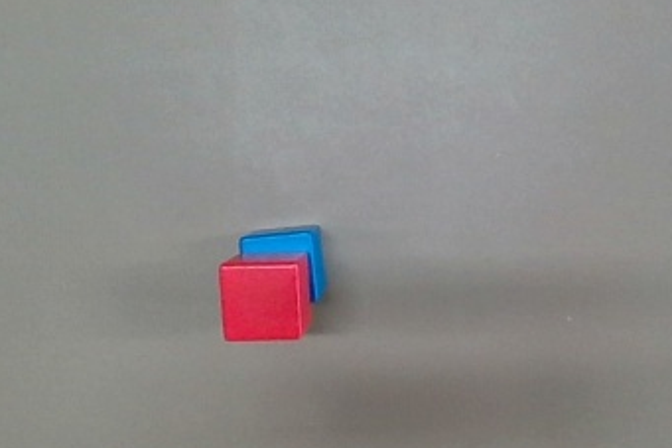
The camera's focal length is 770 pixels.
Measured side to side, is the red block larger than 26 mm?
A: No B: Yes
B

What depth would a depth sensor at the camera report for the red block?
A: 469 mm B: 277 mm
A

